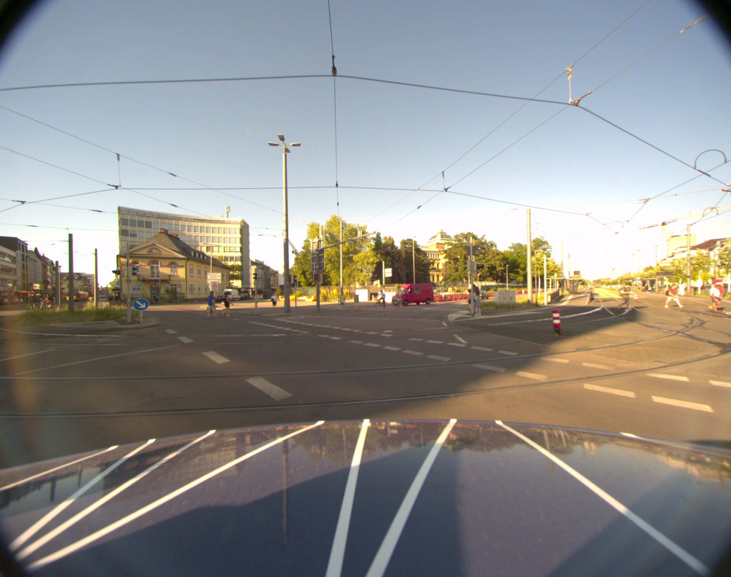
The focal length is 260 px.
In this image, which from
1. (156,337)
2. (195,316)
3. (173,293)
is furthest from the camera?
(173,293)

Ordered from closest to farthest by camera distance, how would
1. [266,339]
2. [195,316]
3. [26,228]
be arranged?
[266,339] → [26,228] → [195,316]

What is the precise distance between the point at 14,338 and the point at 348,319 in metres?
14.5

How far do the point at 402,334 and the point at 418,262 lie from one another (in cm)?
7158

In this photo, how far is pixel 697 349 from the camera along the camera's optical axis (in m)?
6.86

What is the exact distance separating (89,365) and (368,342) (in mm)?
7226

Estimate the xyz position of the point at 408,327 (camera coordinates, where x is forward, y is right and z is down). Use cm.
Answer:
(1166, 190, 164)

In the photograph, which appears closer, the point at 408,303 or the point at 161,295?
the point at 408,303

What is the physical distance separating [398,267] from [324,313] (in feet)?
202

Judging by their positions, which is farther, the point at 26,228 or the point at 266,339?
the point at 26,228

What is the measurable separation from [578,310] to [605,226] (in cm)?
576

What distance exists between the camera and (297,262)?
76.6 m

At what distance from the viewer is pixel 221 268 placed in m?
69.9

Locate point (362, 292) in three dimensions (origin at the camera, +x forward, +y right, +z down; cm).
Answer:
(4332, -72, 15)

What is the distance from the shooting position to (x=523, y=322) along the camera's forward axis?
40.9ft

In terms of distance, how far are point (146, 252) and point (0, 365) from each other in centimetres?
5391

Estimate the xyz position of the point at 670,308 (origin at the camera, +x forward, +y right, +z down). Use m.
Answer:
(18.47, 21.83, 1.23)

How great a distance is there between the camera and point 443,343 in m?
8.12

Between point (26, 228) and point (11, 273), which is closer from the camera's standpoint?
point (26, 228)

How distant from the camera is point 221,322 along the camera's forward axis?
1502 cm

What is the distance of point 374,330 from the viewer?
1061 cm

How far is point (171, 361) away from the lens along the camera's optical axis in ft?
21.6

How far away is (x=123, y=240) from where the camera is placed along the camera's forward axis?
74649 mm
